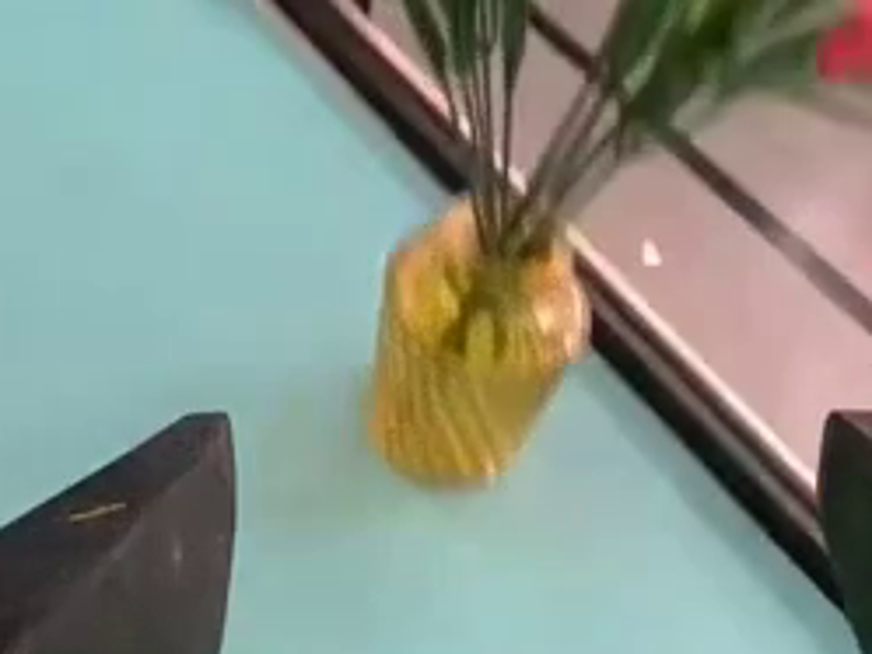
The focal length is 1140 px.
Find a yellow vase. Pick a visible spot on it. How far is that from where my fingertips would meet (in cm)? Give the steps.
Where the fingertips would meet: pixel (554, 460), depth ≈ 10.9 cm
Yellow vase: pixel (471, 347), depth ≈ 37.6 cm
Forward = object depth - fingertip depth = 37.6 - 10.9 = 26.7 cm
Right of the fingertips ≈ -0.2 cm
Down from the fingertips ≈ 0.8 cm
Distance = sqrt(forward^2 + right^2 + down^2) = sqrt(26.7^2 + (-0.2)^2 + 0.8^2) = 26.7 cm
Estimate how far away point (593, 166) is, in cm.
33.6
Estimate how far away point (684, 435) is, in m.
0.465
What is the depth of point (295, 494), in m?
0.404
